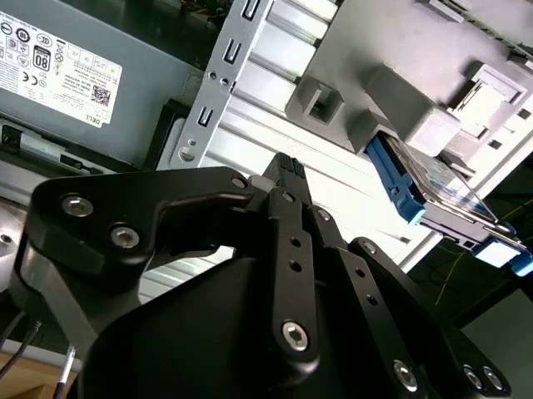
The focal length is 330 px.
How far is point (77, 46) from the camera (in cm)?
17.8
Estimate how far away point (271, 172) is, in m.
0.157
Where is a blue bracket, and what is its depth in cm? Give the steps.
Pixel: (396, 183)
Edges: (384, 186), (407, 173)
Span in the image = √((407 - 384)² + (186 - 173)²) = 26 px
Actual span ≈ 2.2 cm
Depth = focal length × actual span / span in the image = 330 × 2.2 / 26 = 27.9 cm
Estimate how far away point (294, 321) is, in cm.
6.8
